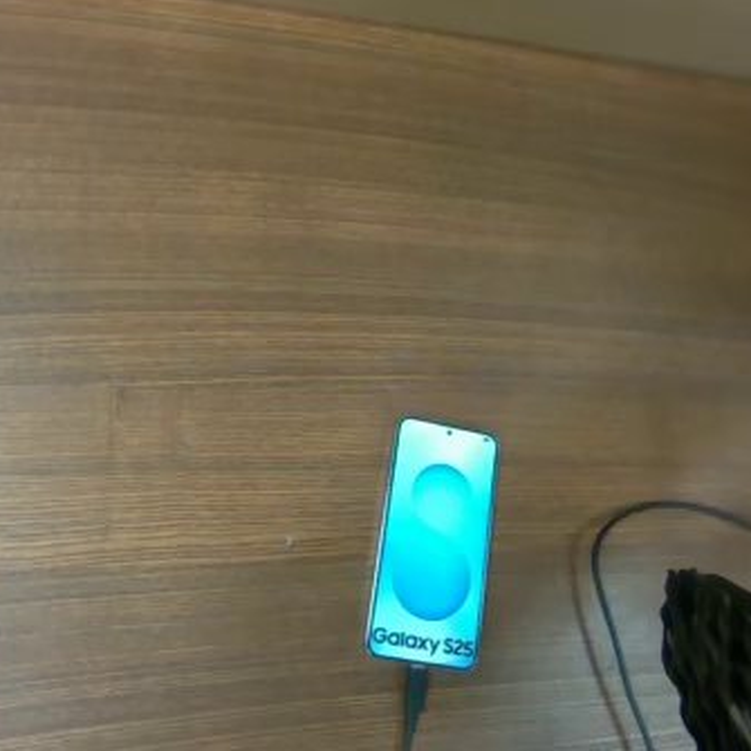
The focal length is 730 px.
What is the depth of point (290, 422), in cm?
45.3
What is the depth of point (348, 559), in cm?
44.0
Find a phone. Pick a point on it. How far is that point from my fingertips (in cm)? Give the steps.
Where the fingertips would meet: at (332, 606), depth ~ 9.5 cm
Phone: at (431, 575), depth ~ 44.5 cm
Forward = object depth - fingertip depth = 44.5 - 9.5 = 35.0 cm
Right of the fingertips ~ 5.7 cm
Down from the fingertips ~ 10.4 cm
Straight-line distance = sqrt(forward**2 + right**2 + down**2) = sqrt(35.0**2 + 5.7**2 + 10.4**2) = 37.0 cm
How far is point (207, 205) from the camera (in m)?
0.478
